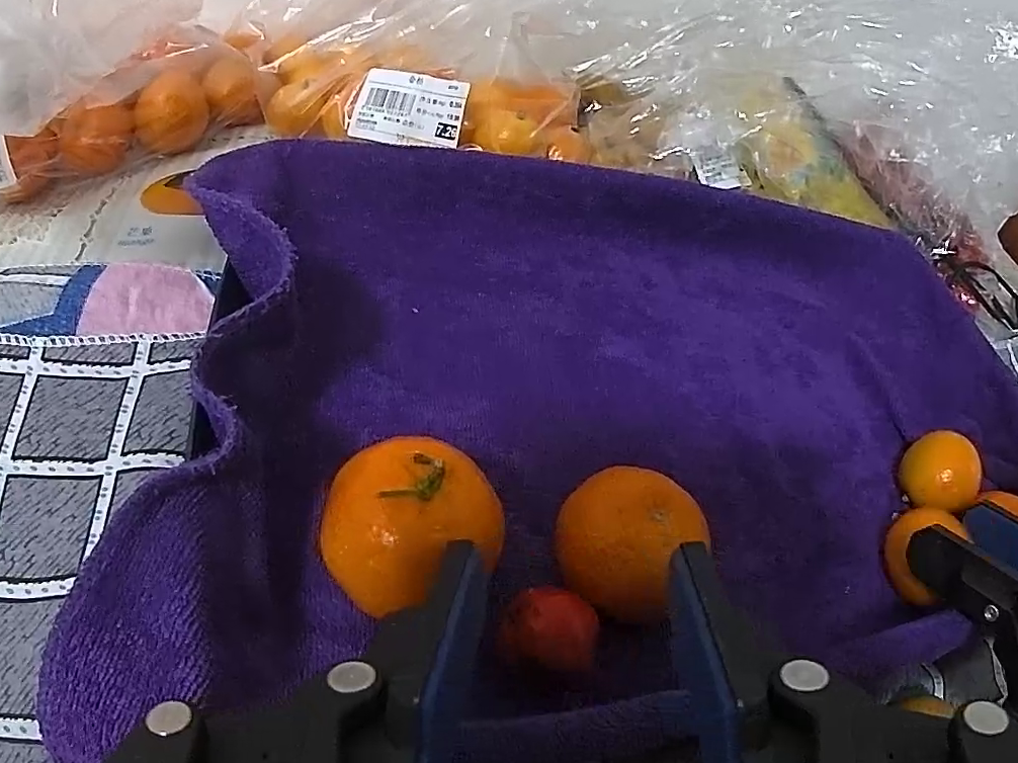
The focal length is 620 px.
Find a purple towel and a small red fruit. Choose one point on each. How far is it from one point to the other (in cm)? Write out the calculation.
Purple towel: at (587, 347), depth ≈ 22.3 cm
Small red fruit: at (548, 627), depth ≈ 13.4 cm
Offset across the image ≈ 7.1 cm
Depth offset = 22.3 - 13.4 = 8.9 cm
Distance = sqrt(offset across the image^2 + depth offset^2) = sqrt(7.1^2 + 8.9^2) = 11.4 cm
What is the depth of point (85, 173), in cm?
20.5
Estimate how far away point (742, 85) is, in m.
0.299
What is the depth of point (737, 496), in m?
0.200
